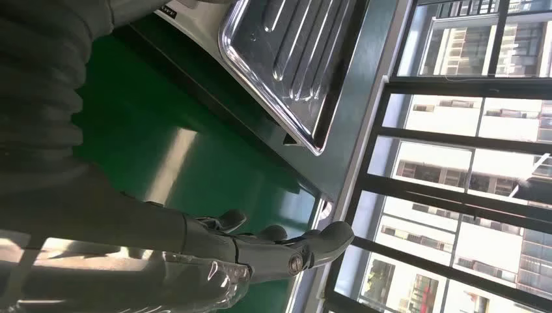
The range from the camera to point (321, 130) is 38.5 cm.
